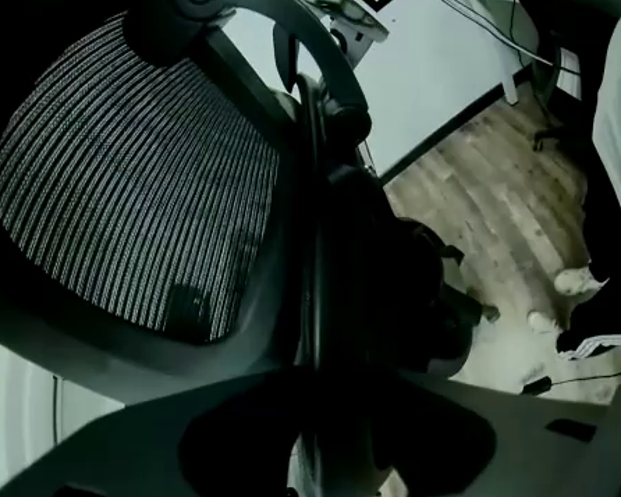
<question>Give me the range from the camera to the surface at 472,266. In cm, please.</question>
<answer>80.7</answer>
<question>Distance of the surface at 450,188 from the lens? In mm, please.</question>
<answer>992</answer>
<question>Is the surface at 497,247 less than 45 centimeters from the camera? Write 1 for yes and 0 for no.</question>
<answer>0</answer>
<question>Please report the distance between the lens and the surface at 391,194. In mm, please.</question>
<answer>1316</answer>
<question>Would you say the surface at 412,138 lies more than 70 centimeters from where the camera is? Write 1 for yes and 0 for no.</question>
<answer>1</answer>
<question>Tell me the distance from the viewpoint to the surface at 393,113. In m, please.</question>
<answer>1.072</answer>
